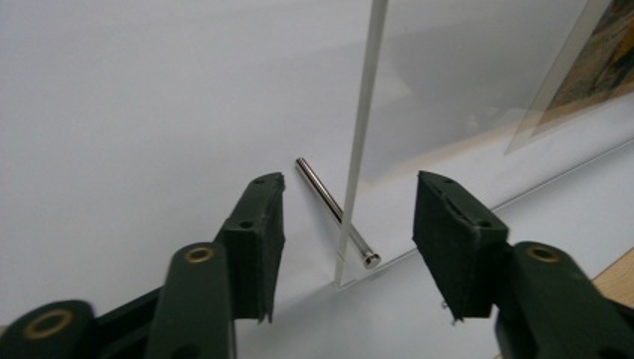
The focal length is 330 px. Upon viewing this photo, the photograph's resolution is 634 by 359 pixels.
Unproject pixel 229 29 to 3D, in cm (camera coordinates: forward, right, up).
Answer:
(24.4, -6.6, 11.4)

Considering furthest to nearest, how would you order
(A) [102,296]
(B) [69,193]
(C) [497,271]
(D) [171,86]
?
(D) [171,86] > (B) [69,193] > (A) [102,296] > (C) [497,271]

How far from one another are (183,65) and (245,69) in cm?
4.1

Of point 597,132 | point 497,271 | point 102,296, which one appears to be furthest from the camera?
point 597,132

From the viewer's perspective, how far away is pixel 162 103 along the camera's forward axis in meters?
0.191

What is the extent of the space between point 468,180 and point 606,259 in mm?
80

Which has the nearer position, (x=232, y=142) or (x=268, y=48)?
(x=232, y=142)

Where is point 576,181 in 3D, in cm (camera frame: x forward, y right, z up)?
(20.0, 16.1, -0.1)

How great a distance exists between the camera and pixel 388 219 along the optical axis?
0.166m

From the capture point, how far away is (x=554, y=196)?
191mm

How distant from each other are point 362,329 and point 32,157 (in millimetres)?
178

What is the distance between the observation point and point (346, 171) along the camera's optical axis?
0.181 metres

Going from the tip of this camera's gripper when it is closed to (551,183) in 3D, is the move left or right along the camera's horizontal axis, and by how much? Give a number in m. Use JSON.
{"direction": "right", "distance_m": 0.132}

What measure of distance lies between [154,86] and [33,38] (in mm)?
91

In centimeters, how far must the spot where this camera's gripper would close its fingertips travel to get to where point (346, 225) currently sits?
4.7

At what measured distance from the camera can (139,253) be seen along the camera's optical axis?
0.140 m

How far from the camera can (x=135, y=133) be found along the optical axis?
17.6cm

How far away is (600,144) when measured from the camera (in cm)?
22.4

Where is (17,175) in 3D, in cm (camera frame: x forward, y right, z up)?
(15.3, -14.2, 0.2)

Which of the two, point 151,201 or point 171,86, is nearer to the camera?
point 151,201

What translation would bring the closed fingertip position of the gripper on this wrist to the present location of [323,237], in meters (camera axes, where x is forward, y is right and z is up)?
(0.042, -0.006, -0.020)

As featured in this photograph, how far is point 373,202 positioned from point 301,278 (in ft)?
0.182

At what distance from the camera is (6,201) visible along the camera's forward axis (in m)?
0.145

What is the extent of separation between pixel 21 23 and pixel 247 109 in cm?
16.8

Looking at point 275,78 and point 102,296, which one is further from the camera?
point 275,78

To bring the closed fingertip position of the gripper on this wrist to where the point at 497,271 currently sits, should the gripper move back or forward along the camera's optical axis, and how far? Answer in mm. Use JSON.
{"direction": "back", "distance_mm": 41}

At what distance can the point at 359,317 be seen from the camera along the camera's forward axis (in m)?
0.136
